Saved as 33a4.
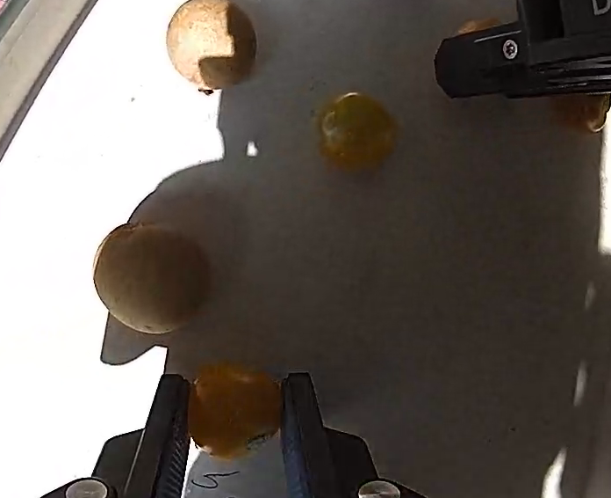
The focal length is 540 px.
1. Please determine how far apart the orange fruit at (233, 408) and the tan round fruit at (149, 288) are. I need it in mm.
32
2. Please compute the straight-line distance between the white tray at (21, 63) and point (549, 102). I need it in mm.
176
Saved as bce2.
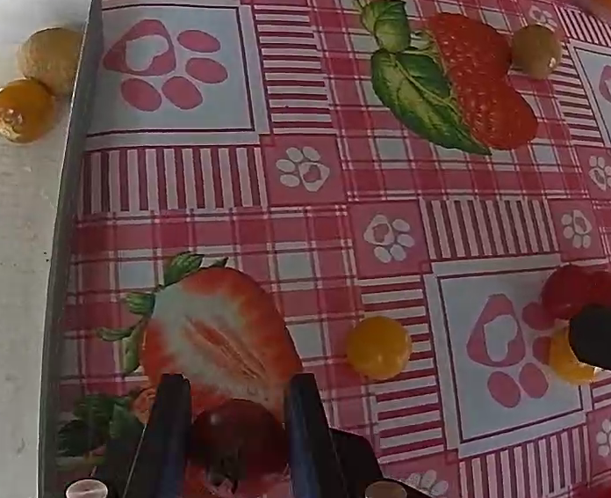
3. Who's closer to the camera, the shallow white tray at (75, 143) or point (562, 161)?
shallow white tray at (75, 143)
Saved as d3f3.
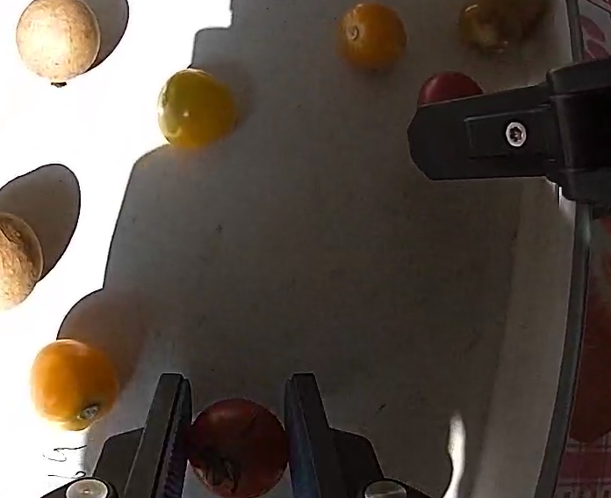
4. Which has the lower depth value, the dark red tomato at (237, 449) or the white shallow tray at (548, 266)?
dark red tomato
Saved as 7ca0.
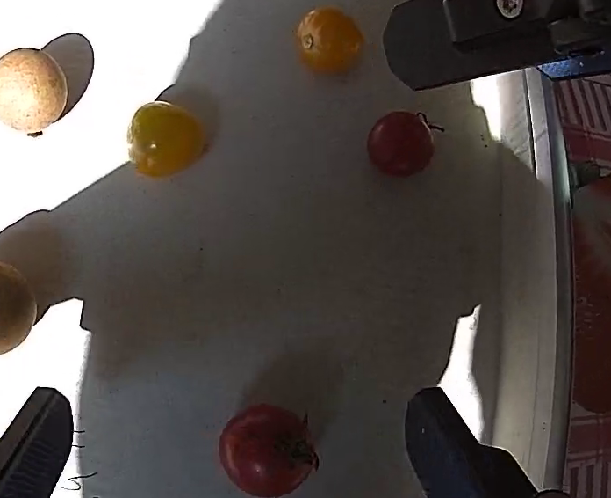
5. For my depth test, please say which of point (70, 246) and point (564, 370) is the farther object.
point (70, 246)
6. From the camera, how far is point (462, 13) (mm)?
87
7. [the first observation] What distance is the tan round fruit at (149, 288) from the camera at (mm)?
113
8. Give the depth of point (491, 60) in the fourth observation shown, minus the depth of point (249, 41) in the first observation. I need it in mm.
-52
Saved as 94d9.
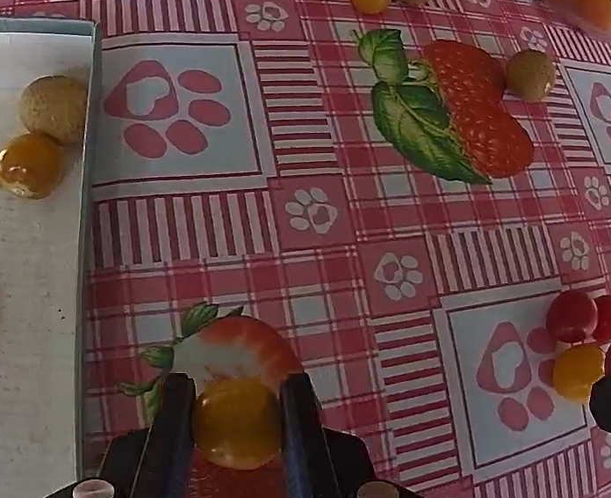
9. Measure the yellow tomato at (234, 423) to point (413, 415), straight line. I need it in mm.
95
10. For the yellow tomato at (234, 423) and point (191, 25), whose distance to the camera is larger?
point (191, 25)
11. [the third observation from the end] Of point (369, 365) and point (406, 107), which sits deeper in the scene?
point (406, 107)
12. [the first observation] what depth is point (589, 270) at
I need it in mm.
164
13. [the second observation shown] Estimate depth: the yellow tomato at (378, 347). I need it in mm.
172
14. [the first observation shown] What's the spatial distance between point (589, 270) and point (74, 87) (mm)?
173
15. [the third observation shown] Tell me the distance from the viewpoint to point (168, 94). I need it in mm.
136
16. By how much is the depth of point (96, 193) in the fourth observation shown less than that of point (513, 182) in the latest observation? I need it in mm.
83
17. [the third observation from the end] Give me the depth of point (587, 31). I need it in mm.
212
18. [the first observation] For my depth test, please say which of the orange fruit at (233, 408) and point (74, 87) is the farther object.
point (74, 87)
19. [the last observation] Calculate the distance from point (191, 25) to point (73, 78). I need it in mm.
66
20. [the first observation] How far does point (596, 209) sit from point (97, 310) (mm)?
164
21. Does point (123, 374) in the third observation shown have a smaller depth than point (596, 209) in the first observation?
yes
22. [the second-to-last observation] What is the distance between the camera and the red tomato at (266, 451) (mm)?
120
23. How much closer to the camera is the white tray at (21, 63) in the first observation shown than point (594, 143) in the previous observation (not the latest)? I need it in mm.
57
